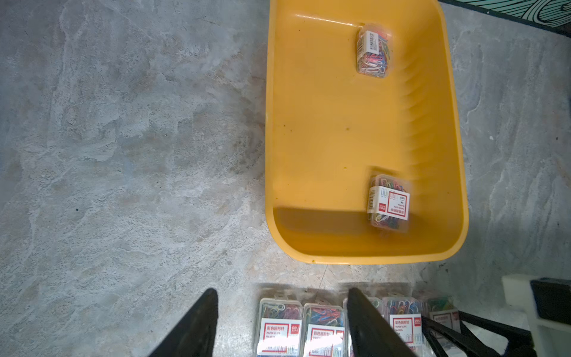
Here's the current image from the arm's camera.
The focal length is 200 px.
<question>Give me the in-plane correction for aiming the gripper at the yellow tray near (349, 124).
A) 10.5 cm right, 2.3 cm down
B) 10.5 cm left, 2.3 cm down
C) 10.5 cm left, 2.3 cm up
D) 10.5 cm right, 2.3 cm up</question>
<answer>D</answer>
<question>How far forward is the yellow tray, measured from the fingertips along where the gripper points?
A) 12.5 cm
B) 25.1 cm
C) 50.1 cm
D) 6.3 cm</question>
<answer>B</answer>
